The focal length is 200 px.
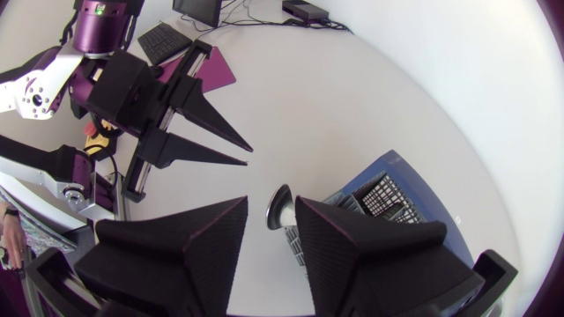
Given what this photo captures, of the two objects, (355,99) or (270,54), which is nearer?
(355,99)

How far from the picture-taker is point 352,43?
0.657 metres

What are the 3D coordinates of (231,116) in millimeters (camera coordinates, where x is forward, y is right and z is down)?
(434, -94, -70)

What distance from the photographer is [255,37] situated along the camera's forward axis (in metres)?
0.663

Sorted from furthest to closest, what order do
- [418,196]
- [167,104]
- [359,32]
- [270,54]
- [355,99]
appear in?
[359,32] → [270,54] → [355,99] → [167,104] → [418,196]

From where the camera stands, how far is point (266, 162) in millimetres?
371

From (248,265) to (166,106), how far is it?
0.251 m

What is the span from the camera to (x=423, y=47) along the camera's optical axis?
45.7cm

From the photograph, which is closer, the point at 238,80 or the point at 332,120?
the point at 332,120

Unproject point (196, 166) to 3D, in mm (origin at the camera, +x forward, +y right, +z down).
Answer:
(364, -149, 36)

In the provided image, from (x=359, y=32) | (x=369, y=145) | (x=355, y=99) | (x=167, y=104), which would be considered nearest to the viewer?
(x=167, y=104)

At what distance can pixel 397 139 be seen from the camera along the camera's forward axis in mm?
403

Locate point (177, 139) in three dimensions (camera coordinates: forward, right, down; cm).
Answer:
(14.9, -7.8, -0.7)

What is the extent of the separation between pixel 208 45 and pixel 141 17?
99.41 inches

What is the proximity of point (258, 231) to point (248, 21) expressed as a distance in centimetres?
84.4

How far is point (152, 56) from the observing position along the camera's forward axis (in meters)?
0.601

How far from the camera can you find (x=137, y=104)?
4.85 inches

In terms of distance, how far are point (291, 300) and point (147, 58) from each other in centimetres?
88.1

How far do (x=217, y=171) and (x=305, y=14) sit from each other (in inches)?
30.26

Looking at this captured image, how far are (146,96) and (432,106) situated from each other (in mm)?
696

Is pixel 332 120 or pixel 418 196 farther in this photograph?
pixel 332 120

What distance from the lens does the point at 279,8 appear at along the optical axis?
2.910 feet

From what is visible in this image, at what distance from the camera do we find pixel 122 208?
282mm
